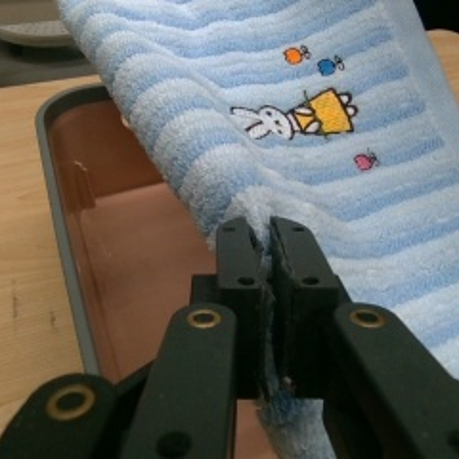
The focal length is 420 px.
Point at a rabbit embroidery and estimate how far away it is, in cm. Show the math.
Position in the image: (322, 115)
Edge pixels: (249, 125), (357, 107)
Size in pixels = √((357 − 249)² + (125 − 107)²) = 109 px
Physical size ≈ 5.2 cm
Depth = focal length × physical size ÷ size in pixels = 420 × 5.2 ÷ 109 = 20.0 cm
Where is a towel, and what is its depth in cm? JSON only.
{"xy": [285, 100], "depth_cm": 19.0}
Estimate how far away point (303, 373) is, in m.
0.082
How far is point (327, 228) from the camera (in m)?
0.170
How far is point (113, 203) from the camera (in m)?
0.319
